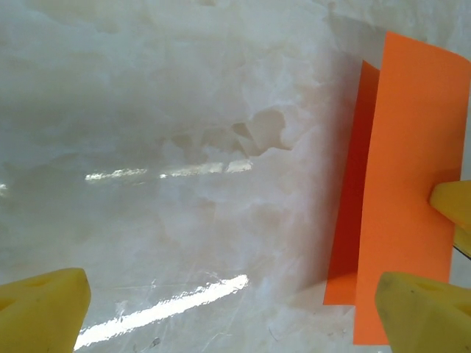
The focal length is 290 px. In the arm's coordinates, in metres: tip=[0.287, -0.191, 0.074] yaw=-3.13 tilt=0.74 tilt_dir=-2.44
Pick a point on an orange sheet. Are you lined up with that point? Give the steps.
Orange sheet: at (344, 257)
Going straight down, the gripper lands at: (163, 246)
Error right in the image ≈ 0.142 m
Error up in the image ≈ -0.027 m
Image right, in the arm's axes = (cos(yaw), sin(yaw)) = (cos(-3.13), sin(-3.13)) = (-1.000, -0.012)
Image up, in the arm's axes = (-sin(yaw), cos(yaw)) = (0.012, -1.000)
Move = error right · image right + error up · image up = 0.142 · (-1.000, -0.012) + (-0.027) · (0.012, -1.000) = (-0.142, 0.025) m
Target = tip + move = (0.287, -0.191) + (-0.142, 0.025) = (0.145, -0.166) m
Length of the move = √((-0.142)² + 0.025²) = 0.144 m
Lined up (within 0.02 m)? 0.144 ≥ 0.02, so no
